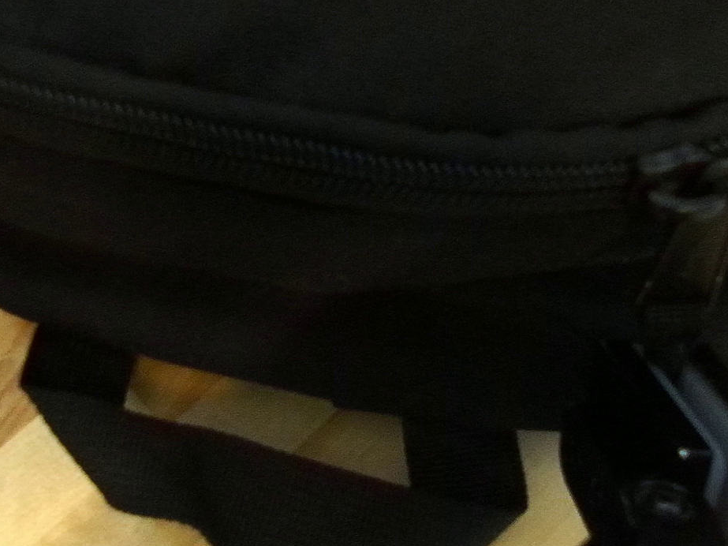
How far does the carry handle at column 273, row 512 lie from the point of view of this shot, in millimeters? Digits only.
173

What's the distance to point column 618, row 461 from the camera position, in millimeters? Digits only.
131

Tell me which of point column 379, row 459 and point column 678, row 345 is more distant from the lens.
point column 379, row 459

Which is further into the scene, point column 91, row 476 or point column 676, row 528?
point column 91, row 476

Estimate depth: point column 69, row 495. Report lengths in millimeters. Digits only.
197

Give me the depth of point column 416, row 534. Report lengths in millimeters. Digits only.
173

